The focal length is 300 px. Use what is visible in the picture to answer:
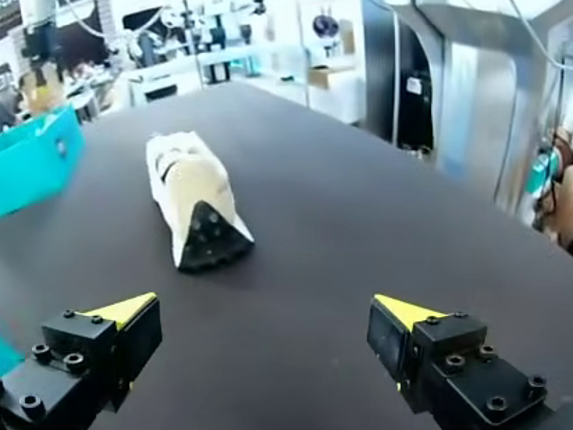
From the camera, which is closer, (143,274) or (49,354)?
(49,354)

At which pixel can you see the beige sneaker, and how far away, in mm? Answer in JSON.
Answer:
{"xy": [194, 195], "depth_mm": 268}

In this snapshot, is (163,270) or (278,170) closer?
(163,270)

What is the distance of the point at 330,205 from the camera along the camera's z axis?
0.40m

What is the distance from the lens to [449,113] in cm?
65.5

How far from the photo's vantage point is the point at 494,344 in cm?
20.1

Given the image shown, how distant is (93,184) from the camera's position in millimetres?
509

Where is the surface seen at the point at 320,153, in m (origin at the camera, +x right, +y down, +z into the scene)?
(0.063, -0.111, 0.527)

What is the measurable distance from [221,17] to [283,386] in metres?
3.56

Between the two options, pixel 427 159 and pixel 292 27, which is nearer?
pixel 427 159

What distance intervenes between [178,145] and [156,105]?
2.641ft

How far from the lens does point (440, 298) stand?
256 millimetres

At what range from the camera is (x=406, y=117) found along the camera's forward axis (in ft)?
6.74

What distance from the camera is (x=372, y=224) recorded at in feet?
1.17

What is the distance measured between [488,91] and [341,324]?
0.63m

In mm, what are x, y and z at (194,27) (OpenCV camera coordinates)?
(-854, -1756, 2258)

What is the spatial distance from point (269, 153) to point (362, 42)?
174.5 centimetres

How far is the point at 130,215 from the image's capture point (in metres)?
0.41
